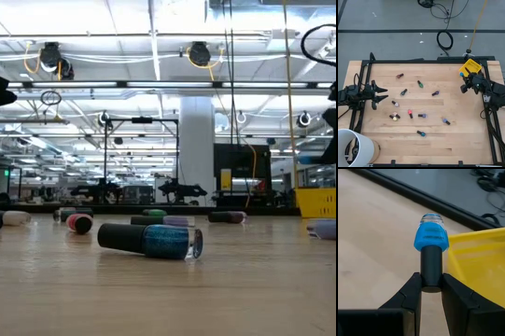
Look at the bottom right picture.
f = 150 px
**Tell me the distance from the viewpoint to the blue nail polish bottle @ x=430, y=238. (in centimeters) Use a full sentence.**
The blue nail polish bottle @ x=430, y=238 sits 11.0 centimeters from the camera.

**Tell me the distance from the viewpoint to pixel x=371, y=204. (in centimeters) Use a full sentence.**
Pixel x=371, y=204 sits 30.7 centimeters from the camera.

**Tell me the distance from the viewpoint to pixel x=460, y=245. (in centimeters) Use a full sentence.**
Pixel x=460, y=245 sits 21.0 centimeters from the camera.

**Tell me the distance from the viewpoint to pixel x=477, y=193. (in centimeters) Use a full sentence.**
Pixel x=477, y=193 sits 188.5 centimeters from the camera.

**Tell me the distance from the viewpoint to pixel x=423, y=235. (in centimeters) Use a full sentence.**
Pixel x=423, y=235 sits 11.3 centimeters from the camera.

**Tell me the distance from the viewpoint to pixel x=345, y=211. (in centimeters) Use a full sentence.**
Pixel x=345, y=211 sits 28.9 centimeters from the camera.

